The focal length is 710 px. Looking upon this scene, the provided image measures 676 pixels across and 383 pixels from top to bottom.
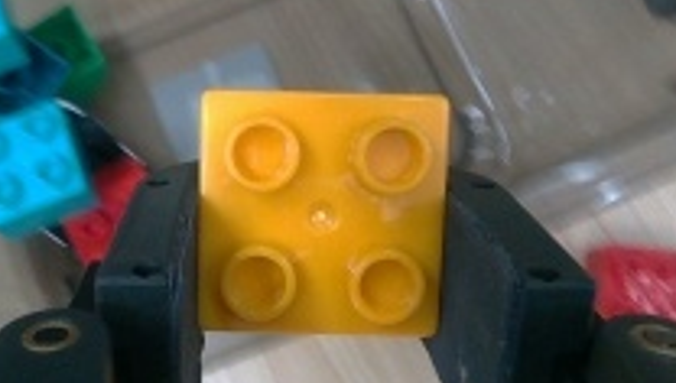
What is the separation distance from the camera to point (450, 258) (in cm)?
9.8

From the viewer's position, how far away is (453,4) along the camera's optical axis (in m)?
0.300

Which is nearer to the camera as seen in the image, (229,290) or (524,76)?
(229,290)

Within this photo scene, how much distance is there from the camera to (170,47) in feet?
0.954

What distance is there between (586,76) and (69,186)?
20.5 centimetres

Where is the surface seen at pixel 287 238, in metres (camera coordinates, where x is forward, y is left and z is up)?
(0.102, 0.008, -0.007)

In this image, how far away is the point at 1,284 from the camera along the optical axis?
27.1 cm

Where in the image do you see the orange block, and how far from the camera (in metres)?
(326, 209), 0.102 metres

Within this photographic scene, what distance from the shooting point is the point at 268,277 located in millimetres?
103

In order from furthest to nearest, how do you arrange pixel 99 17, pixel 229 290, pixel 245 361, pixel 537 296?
pixel 99 17
pixel 245 361
pixel 229 290
pixel 537 296

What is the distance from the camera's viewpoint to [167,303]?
7.4 cm

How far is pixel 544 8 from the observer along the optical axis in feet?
0.988

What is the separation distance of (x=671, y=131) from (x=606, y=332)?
0.097 m

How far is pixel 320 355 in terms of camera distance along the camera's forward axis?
271mm

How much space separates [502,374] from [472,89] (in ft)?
0.733

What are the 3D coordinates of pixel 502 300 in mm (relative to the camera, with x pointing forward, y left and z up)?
(81, -18, -12)

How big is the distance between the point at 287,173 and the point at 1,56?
16.3 cm

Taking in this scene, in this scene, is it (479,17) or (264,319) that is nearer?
(264,319)
